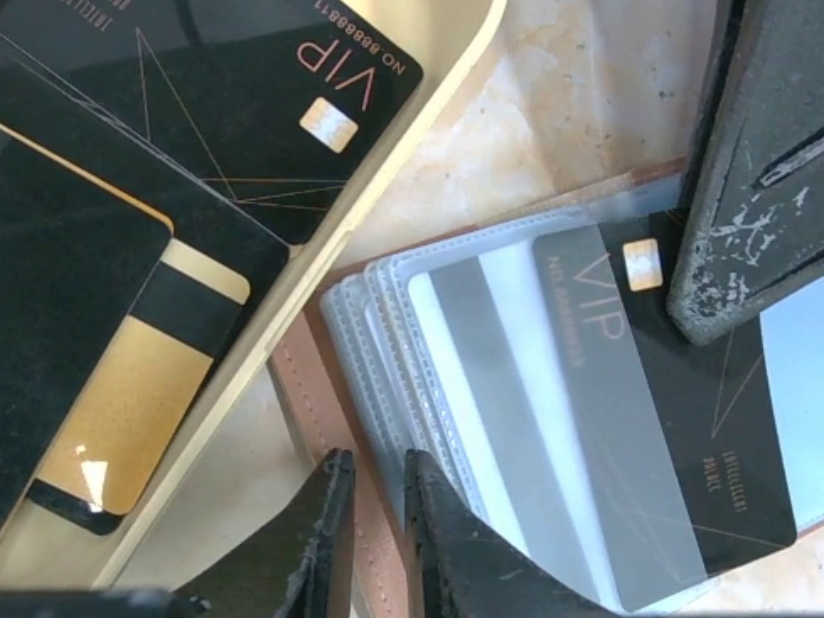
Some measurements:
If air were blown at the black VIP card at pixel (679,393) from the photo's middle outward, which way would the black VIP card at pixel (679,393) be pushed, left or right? Right
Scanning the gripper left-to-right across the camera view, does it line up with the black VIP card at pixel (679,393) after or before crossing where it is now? After
